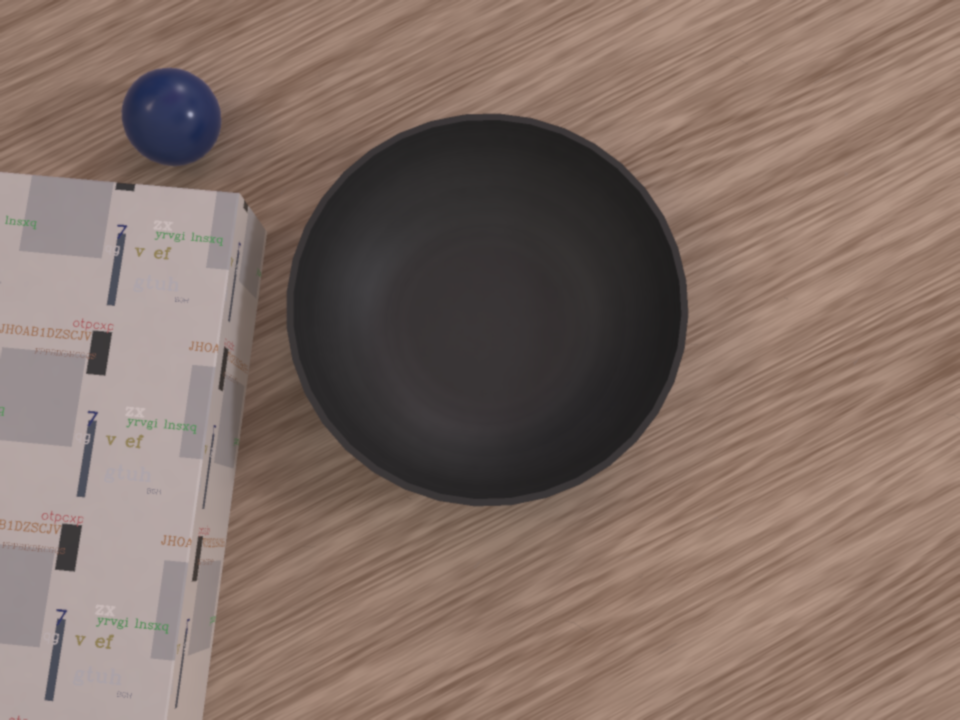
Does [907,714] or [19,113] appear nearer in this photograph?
[907,714]

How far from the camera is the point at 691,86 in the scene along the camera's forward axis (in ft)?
1.685

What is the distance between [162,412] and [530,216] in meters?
0.186

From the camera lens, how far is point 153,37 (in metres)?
0.520

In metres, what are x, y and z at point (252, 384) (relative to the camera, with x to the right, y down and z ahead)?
(-0.104, 0.011, 0.491)

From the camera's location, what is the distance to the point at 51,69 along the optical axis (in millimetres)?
518

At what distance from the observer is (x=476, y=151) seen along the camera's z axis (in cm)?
47.9

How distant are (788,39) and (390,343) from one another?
24.2 centimetres

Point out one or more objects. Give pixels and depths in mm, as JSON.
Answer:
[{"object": "ball", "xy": [171, 116], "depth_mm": 469}]

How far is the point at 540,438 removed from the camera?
47.2 centimetres

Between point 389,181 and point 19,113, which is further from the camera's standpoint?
point 19,113

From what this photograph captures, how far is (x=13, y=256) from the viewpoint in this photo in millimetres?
442

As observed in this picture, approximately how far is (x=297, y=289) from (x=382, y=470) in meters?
0.086

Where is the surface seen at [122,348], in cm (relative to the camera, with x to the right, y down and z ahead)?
(-14.6, -0.5, 43.5)

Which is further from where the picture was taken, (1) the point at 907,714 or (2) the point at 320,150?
(2) the point at 320,150

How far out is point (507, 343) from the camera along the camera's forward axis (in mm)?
489

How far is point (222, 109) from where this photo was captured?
0.514m

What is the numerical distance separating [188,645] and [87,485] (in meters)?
0.076
